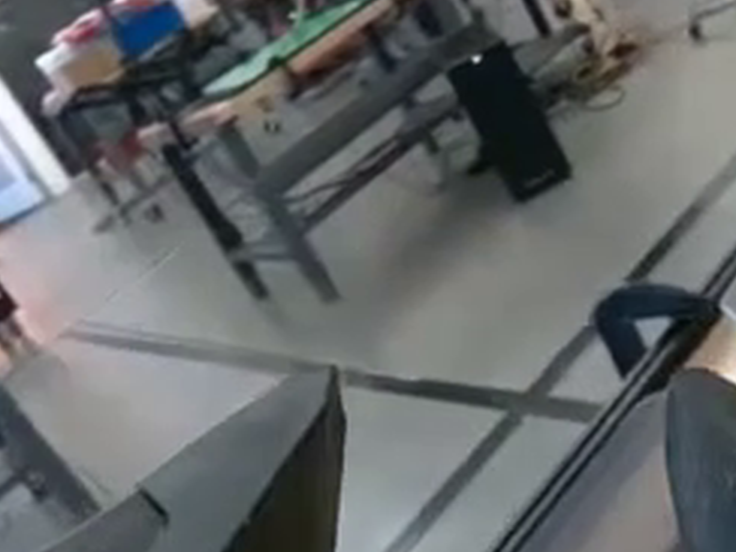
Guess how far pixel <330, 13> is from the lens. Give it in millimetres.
4051 mm.
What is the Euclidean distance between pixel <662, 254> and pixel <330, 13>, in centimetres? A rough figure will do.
190 cm.
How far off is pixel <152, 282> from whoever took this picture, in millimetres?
5381 mm.
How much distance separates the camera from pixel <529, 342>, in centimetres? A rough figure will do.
279 cm.
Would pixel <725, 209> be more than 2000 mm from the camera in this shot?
Yes.
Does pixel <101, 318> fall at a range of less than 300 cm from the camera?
No.
